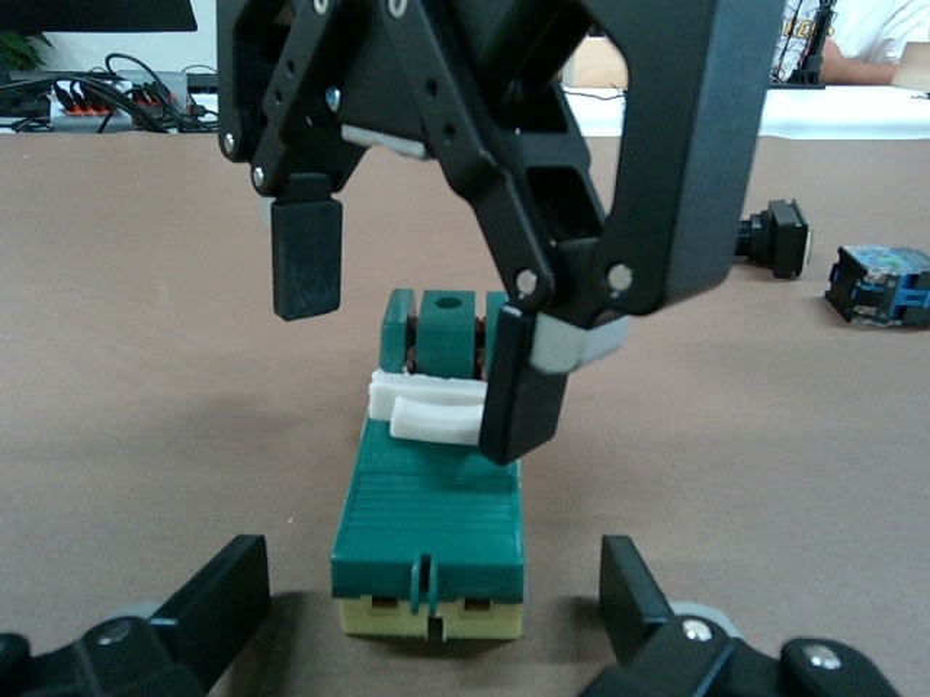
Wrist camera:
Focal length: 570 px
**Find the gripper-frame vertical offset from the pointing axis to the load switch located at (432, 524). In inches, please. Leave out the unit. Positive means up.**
1.0

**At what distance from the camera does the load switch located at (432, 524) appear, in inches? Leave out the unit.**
5.1

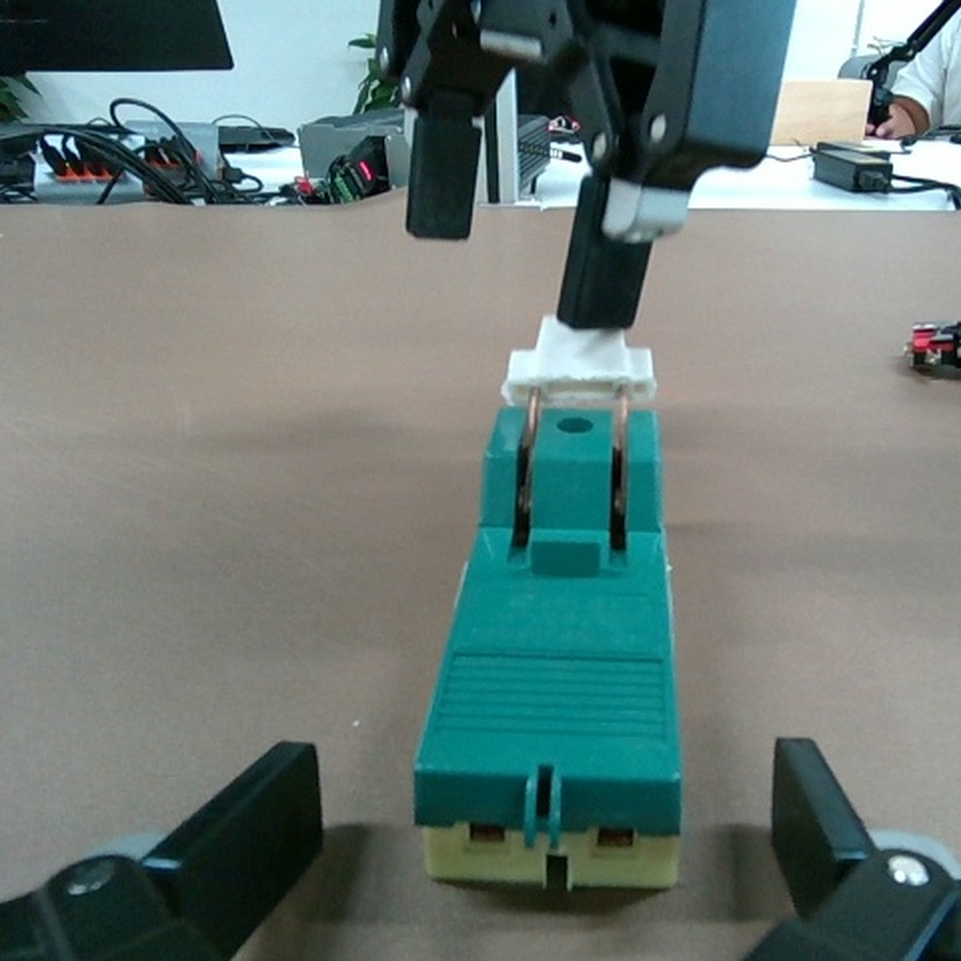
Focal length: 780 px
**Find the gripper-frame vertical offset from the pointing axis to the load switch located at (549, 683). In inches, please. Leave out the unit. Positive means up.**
1.2

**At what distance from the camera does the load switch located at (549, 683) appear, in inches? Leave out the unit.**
5.3

